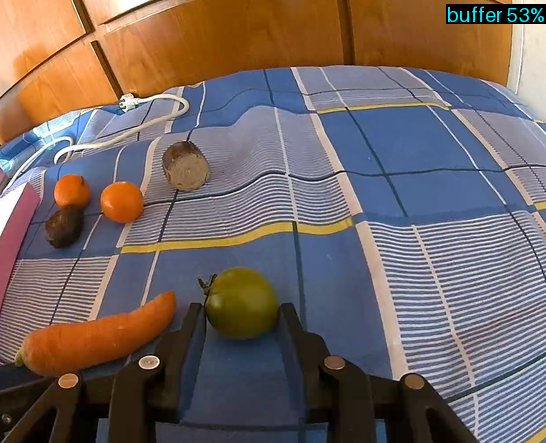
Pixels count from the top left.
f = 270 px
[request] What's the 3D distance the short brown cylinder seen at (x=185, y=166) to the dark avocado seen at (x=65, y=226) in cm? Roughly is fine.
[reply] 12 cm
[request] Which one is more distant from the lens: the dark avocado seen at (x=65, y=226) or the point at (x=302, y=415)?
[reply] The dark avocado seen at (x=65, y=226)
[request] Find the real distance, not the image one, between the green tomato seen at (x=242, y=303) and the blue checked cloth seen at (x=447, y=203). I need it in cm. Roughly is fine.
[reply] 15 cm
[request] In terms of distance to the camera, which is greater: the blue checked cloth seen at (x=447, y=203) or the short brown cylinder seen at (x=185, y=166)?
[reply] The short brown cylinder
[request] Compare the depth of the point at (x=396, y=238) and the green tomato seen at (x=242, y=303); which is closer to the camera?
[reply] The green tomato seen at (x=242, y=303)
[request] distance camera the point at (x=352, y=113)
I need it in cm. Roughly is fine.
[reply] 25 cm
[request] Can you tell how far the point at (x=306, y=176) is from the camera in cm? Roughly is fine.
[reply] 19 cm
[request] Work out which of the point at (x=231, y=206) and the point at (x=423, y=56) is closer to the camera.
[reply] The point at (x=231, y=206)
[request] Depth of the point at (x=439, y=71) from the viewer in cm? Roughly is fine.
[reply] 34 cm
